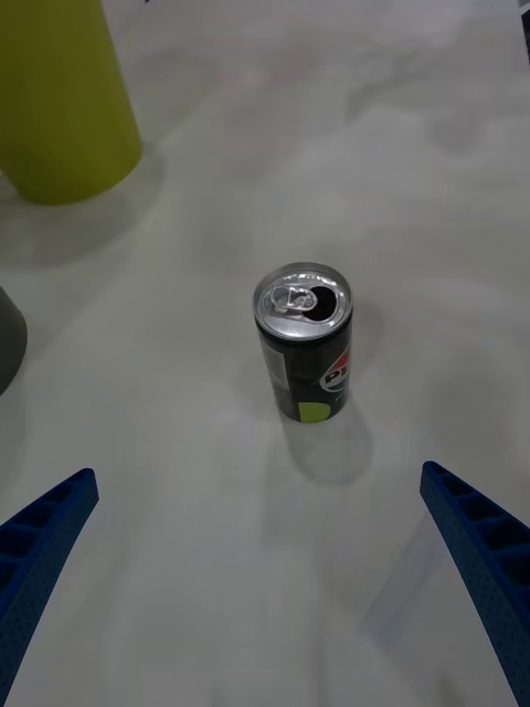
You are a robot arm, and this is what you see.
### Is the separation between the can at pixel [304, 355] and the camera under 500 millimeters? Return a boolean.
True

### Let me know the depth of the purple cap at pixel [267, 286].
I'd need a view that shows the purple cap, and this one doesn't.

